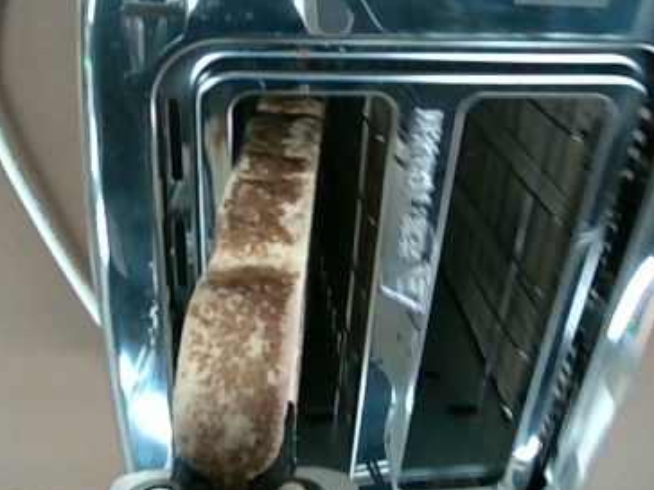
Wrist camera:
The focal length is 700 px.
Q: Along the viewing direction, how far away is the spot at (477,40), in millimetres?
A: about 145 millimetres
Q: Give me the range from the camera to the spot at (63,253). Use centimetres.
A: about 36.6 centimetres
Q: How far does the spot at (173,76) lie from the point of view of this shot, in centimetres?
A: about 14.3 centimetres
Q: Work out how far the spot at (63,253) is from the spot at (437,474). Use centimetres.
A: about 22.9 centimetres
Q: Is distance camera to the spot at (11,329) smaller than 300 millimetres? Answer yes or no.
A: no
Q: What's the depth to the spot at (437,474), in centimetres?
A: about 23.9 centimetres
